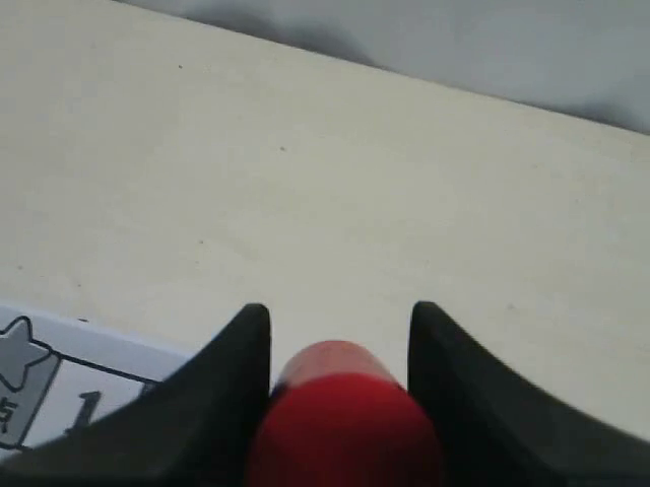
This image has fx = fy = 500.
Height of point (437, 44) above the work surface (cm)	3
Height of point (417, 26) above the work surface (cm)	4
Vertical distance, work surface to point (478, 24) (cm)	5
